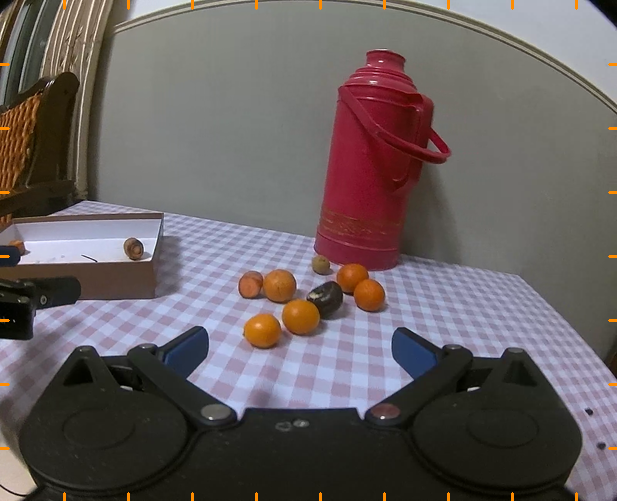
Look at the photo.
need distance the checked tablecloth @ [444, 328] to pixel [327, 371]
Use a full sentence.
Measured point to point, the checked tablecloth @ [444, 328] and pixel [327, 371] are 6.8in apart.
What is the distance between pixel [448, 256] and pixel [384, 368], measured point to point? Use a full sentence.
As the crow flies, pixel [448, 256] to pixel [384, 368] is 16.3in.
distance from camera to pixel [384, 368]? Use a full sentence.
Pixel [384, 368] lies at roughly 9.5in from the camera.
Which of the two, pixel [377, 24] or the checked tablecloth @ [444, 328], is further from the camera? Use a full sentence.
Of pixel [377, 24] and the checked tablecloth @ [444, 328], the more remote from the camera is pixel [377, 24].
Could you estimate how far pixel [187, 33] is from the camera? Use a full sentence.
The distance from the camera to pixel [187, 33] is 19.6in.
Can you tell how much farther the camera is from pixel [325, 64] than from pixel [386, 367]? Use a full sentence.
Behind pixel [386, 367], at a greater camera distance, sits pixel [325, 64], by 9.6in.
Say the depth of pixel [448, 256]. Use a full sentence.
The range from the camera to pixel [448, 256] is 22.1in.
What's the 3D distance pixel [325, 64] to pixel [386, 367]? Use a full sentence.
The vector from pixel [325, 64] to pixel [386, 367] has a length of 21.8in.
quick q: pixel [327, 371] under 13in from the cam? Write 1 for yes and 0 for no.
1
